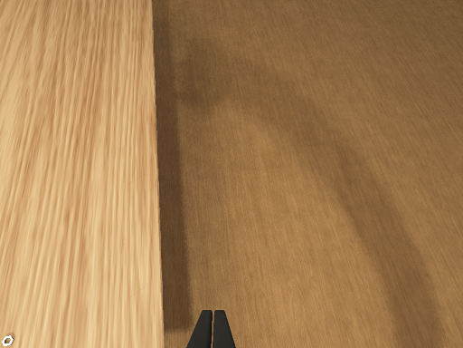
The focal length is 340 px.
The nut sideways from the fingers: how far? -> Left 23.7 cm.
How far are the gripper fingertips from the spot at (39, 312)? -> Approximately 34.1 cm.
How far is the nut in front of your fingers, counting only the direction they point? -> Approximately 23.0 cm.
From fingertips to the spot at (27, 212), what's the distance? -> Approximately 41.2 cm.
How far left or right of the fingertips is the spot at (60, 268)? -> Left 20.1 cm.
